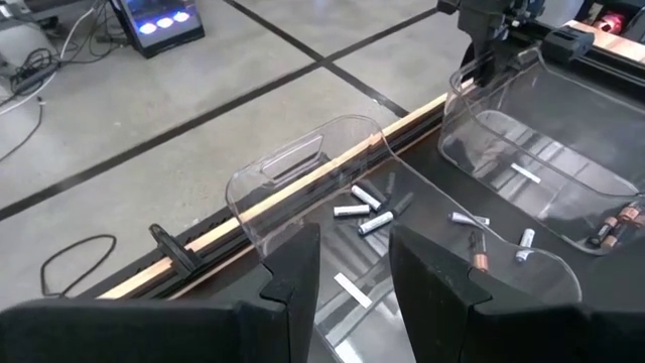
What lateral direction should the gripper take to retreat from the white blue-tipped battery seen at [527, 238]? left
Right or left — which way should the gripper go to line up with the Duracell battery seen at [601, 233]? right
